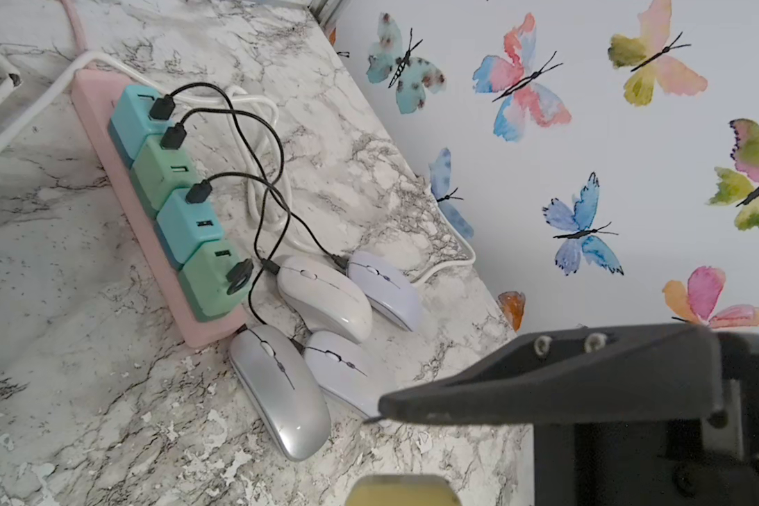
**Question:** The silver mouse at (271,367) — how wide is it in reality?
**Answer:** Around 5.3 cm, I'd say.

